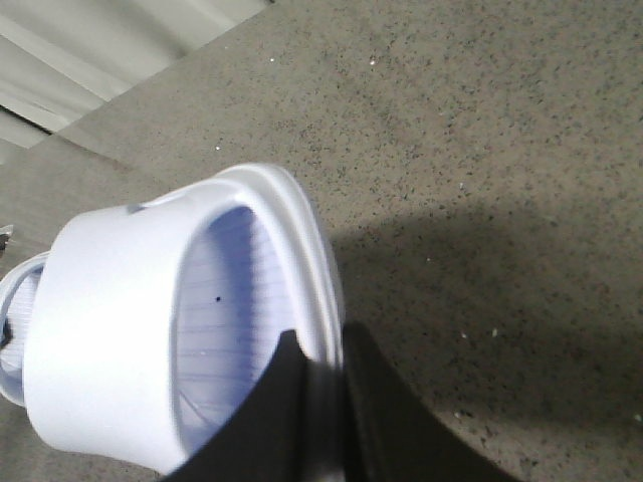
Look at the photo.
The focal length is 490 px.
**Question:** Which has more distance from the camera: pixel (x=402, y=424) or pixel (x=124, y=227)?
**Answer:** pixel (x=124, y=227)

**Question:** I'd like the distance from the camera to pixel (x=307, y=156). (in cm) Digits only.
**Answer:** 39.2

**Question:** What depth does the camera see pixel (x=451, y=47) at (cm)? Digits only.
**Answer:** 33.6

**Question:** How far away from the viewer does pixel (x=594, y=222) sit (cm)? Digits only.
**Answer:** 23.0

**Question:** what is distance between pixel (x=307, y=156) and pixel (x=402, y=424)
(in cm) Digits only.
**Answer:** 33.1

